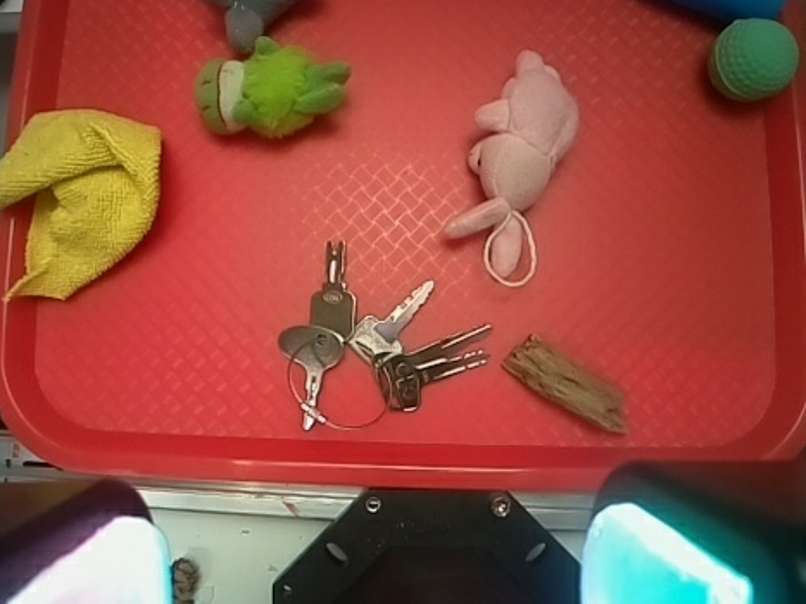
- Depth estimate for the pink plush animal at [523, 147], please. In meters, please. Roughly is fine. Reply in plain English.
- In this image, the depth of the pink plush animal at [523, 147] is roughly 0.26 meters.
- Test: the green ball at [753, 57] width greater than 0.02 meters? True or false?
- true
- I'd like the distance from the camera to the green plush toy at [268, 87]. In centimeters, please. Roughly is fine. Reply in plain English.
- In camera coordinates, the green plush toy at [268, 87] has a depth of 27 centimeters.
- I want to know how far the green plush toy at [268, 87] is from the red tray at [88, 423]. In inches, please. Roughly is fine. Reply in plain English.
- The actual distance between the green plush toy at [268, 87] and the red tray at [88, 423] is close to 8 inches.
